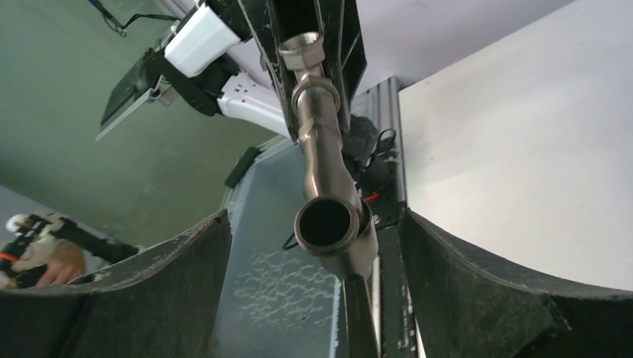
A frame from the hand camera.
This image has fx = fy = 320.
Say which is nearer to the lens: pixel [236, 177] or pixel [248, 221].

Pixel [248, 221].

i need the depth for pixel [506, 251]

About 388mm.

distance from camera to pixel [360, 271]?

About 126mm.

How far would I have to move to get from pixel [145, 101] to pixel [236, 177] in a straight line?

About 377mm.

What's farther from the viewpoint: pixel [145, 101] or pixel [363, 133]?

Pixel [145, 101].

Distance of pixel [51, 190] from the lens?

About 1643mm.

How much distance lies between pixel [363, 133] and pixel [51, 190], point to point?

About 1849mm.

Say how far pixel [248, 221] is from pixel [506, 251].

About 582mm.

